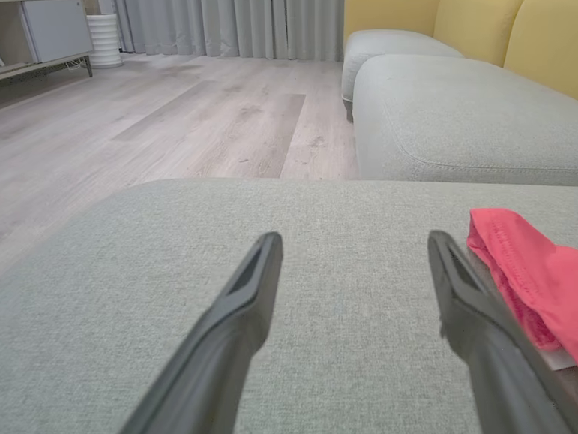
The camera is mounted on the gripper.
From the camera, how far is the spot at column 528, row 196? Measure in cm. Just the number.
35.3
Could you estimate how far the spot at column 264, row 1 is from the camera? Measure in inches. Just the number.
129.5
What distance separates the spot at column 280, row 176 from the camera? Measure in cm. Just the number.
129.4
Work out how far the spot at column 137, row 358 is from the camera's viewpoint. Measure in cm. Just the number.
21.6
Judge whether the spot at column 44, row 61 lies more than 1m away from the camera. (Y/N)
Y
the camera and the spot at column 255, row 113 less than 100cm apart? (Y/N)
N
